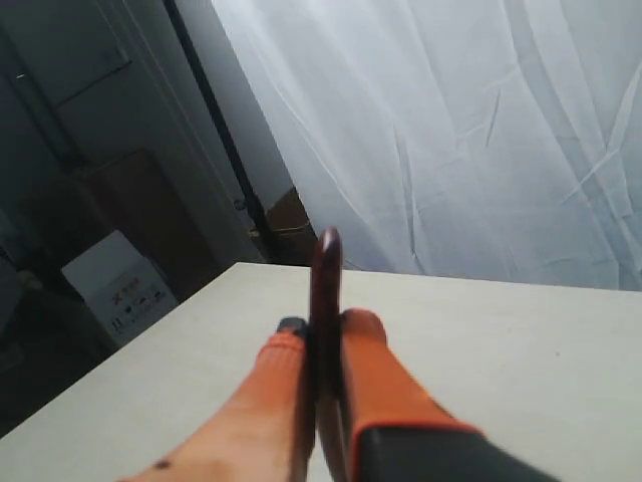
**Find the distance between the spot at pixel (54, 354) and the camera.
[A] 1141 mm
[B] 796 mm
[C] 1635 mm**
C

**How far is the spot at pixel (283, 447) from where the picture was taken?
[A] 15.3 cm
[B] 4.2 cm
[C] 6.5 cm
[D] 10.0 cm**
C

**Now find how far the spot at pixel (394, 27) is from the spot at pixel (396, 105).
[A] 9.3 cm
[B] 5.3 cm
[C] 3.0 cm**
A

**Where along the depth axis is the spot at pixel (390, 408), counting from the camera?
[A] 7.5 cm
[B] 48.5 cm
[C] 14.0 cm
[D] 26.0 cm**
A

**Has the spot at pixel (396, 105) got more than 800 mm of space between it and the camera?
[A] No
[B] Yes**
A

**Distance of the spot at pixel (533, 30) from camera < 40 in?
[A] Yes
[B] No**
A

